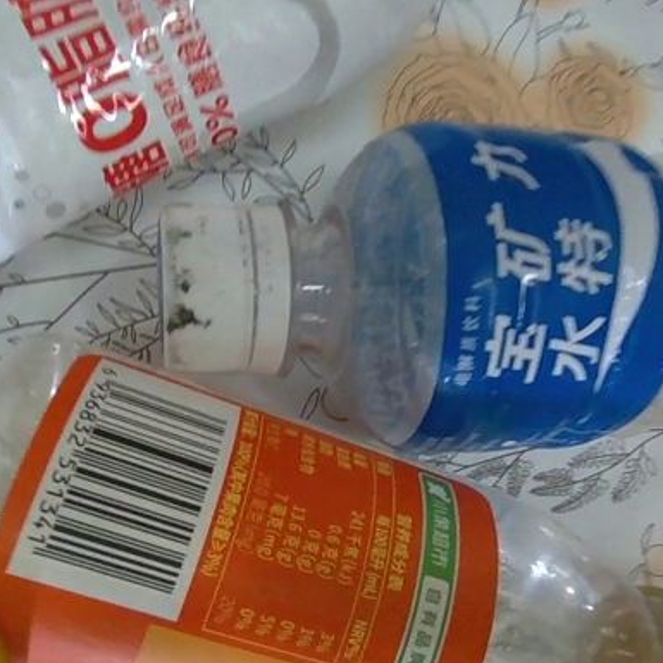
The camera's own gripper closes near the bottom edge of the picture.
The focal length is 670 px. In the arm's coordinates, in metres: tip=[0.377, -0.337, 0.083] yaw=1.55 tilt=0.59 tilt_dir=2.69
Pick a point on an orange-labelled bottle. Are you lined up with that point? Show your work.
Orange-labelled bottle: pixel (254, 567)
Going straight down, the gripper lands at: (333, 651)
Offset right in the picture ≈ -0.011 m
Offset up in the picture ≈ 0.013 m
Picture right, in the arm's axes = (cos(yaw), sin(yaw)) = (cos(1.55), sin(1.55)) = (0.021, 1.000)
Picture up, in the arm's axes = (-sin(yaw), cos(yaw)) = (-1.000, 0.021)
Move = offset right * picture right + offset up * picture up = -0.011 * (0.021, 1.000) + 0.013 * (-1.000, 0.021) = (-0.013, -0.011) m
Goal = tip + move = (0.377, -0.337) + (-0.013, -0.011) = (0.364, -0.348) m
Length of the move = sqrt((-0.013)^2 + (-0.011)^2) = 0.017 m
Lined up (within 0.02 m)? 0.017 < 0.02, so yes
